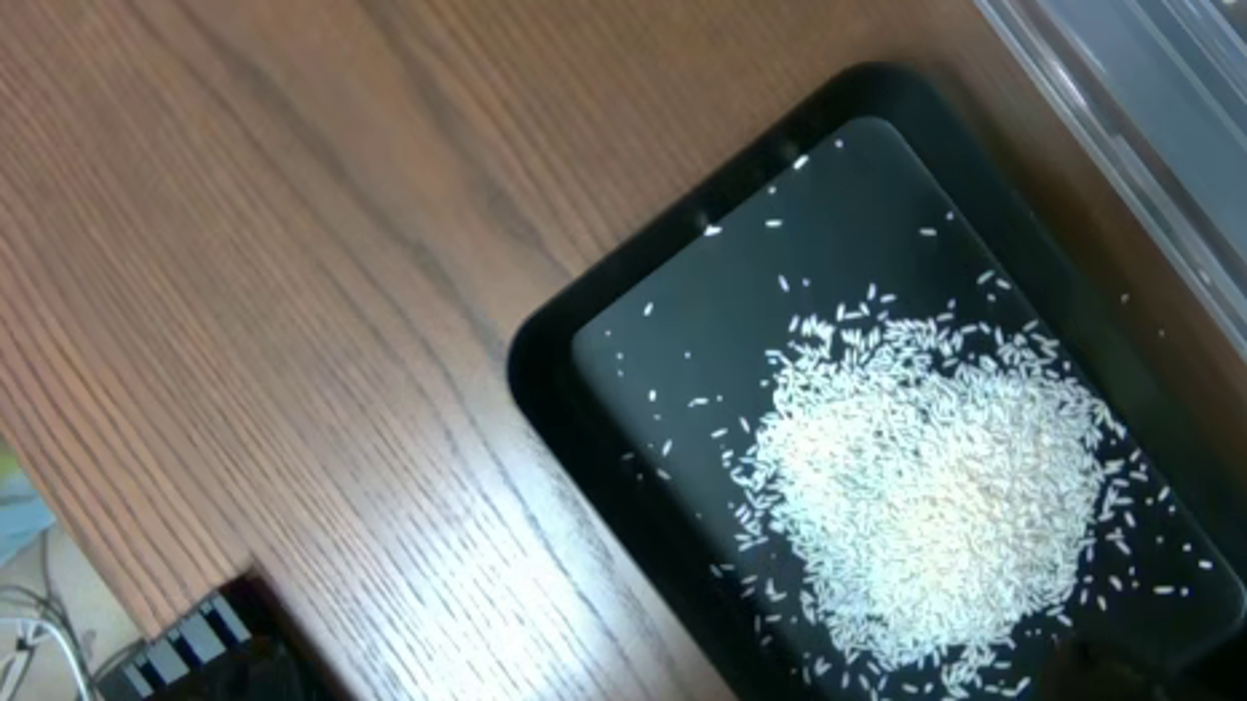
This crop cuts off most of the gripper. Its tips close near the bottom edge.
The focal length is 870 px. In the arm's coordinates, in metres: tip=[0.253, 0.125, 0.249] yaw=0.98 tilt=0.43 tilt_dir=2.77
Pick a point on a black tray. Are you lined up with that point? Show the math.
Black tray: pixel (862, 199)
Spot straight below the gripper: (723, 430)
Offset right in the picture ≈ 0.053 m
Offset up in the picture ≈ 0.093 m
Picture right, in the arm's axes = (cos(yaw), sin(yaw)) = (cos(0.98), sin(0.98)) = (0.557, 0.830)
Picture up, in the arm's axes = (-sin(yaw), cos(yaw)) = (-0.830, 0.557)
Move = offset right · picture right + offset up · picture up = 0.053 · (0.557, 0.830) + 0.093 · (-0.830, 0.557) = (-0.048, 0.096) m
Goal = tip + move = (0.253, 0.125) + (-0.048, 0.096) = (0.205, 0.221) m
Length of the move = √((-0.048)² + 0.096²) = 0.107 m
Lined up (within 0.02 m)? 0.107 ≥ 0.02, so no
